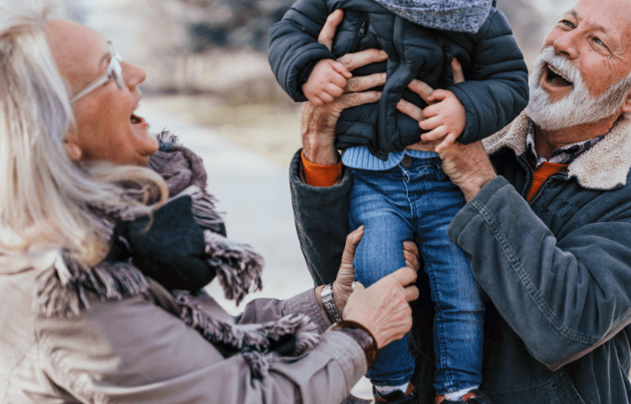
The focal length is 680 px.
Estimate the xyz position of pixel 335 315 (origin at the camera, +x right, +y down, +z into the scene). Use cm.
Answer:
(6, 34, 204)

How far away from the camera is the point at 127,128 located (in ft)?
5.01

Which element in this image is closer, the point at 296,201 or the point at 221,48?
the point at 296,201

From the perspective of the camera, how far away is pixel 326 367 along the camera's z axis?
60.7 inches

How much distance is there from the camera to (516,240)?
1.67 metres

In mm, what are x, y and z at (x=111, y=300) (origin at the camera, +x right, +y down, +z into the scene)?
(-390, 190, 1357)

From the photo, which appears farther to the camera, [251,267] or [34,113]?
[251,267]

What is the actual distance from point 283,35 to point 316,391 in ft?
3.29

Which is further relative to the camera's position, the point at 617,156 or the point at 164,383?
the point at 617,156

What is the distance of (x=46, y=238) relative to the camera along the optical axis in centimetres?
136

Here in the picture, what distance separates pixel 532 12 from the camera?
43.2 metres

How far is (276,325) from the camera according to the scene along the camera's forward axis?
5.48ft

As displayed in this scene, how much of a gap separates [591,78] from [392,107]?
0.60 meters

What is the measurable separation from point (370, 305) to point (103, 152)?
73 cm

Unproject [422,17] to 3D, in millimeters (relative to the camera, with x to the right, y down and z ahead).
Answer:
(289, -496, 1791)

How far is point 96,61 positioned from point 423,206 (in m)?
0.95

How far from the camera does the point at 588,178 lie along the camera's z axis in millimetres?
1819

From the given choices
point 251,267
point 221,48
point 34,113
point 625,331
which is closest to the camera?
point 34,113

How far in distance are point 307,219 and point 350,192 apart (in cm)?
15

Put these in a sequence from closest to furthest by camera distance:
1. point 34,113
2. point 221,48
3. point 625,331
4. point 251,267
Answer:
point 34,113 < point 251,267 < point 625,331 < point 221,48

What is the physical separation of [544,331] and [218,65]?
3912 cm

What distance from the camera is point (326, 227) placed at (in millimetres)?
2015

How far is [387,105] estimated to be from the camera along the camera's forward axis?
6.03 feet
